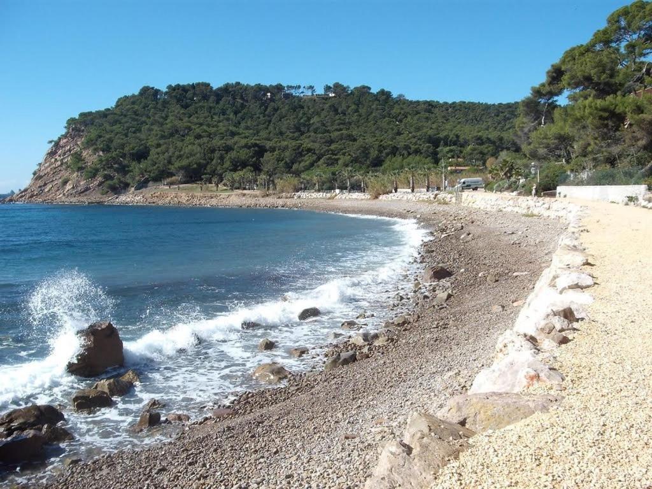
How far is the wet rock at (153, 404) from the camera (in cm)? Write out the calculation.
Edge pixels: (143, 407), (165, 404)
Actual size: about 34.9 cm
Size in the image = sqrt((165 - 143)^2 + (407 - 404)^2) = 22 px
Focal length: about 510 px
Distance = focal length * actual size / size in the image = 510 * 34.9 / 22 = 809.0 cm
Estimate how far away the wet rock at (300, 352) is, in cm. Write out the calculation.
Edge pixels: (290, 355), (308, 348)
Actual size: about 38.1 cm
Size in the image = sqrt((308 - 290)^2 + (355 - 348)^2) = 19 px
Distance = focal length * actual size / size in the image = 510 * 38.1 / 19 = 1022.7 cm
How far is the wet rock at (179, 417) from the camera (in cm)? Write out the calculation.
Edge pixels: (166, 418), (190, 418)
Actual size: about 34.5 cm
Size in the image = 190 - 166 = 24 px
Distance = focal length * actual size / size in the image = 510 * 34.5 / 24 = 733.1 cm
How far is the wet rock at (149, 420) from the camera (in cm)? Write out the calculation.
Edge pixels: (134, 426), (161, 417)
Actual size: about 39.9 cm
Size in the image = sqrt((161 - 134)^2 + (426 - 417)^2) = 28 px
Distance = focal length * actual size / size in the image = 510 * 39.9 / 28 = 726.8 cm
